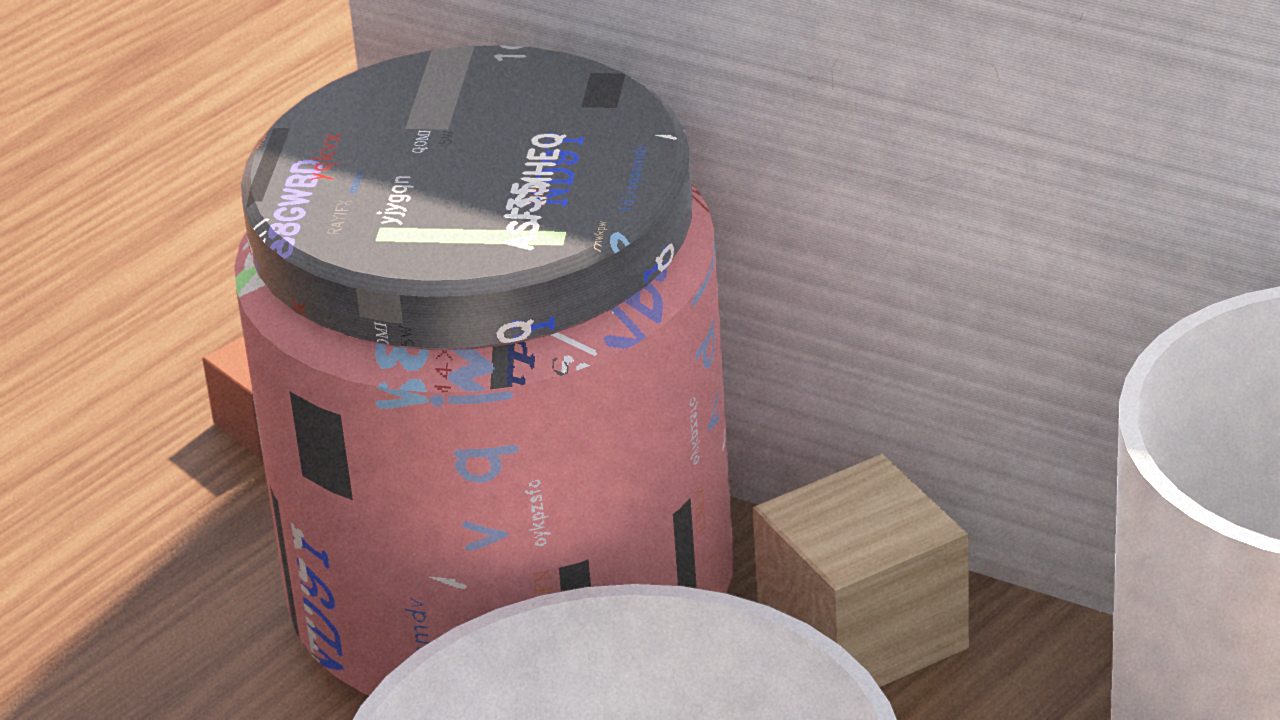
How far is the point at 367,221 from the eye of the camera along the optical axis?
0.61 m

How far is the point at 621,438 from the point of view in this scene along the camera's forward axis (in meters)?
0.62

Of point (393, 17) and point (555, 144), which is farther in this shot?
point (393, 17)

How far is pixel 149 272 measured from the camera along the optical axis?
2.570ft

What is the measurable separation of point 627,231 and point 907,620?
0.329ft

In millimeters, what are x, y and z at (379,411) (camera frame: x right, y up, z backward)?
(-46, -9, -607)

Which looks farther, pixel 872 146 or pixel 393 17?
pixel 393 17

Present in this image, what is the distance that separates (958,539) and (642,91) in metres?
0.10

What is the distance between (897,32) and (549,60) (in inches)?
2.82

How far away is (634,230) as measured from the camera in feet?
1.98

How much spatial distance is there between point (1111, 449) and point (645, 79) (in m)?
0.11

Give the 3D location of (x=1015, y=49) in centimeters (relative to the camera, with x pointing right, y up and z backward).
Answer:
(6.6, 5.5, -60.4)

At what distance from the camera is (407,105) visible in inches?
25.19

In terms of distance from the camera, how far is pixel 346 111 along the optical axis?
639 millimetres

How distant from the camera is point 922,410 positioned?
0.66 metres

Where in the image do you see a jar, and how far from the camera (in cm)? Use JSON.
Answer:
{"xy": [480, 347], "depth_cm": 60.1}

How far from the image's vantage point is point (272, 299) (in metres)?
0.62

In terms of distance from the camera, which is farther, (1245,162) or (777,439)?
(777,439)
